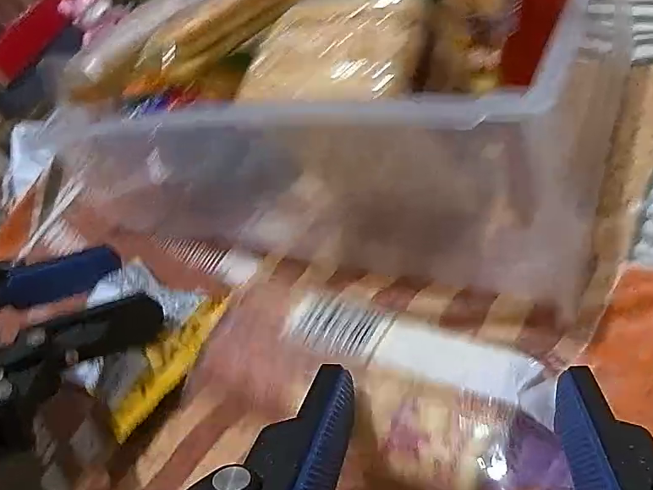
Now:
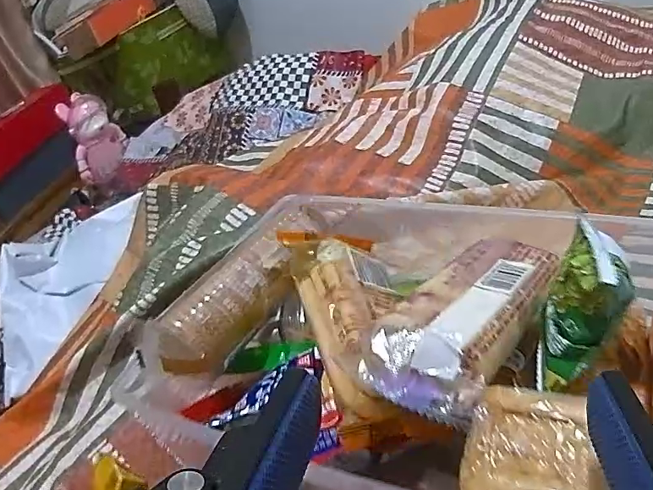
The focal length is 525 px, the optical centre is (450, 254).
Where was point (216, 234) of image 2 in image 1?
hidden
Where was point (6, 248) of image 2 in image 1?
[16, 130]
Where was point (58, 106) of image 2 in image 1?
[62, 2]
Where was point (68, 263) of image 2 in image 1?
hidden
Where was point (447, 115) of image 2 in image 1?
out of view
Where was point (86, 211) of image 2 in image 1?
hidden
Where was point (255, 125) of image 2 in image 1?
out of view
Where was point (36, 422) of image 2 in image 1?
[18, 240]
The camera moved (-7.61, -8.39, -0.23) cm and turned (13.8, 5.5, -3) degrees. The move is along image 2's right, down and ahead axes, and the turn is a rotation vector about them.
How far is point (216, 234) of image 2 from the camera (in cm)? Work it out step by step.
In image 1: hidden, so can't triangulate
Estimated depth ≈ 33.3 cm
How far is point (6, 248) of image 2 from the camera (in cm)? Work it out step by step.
In image 1: (16, 130)
Lens distortion: too large to triangulate
Estimated depth ≈ 56.0 cm
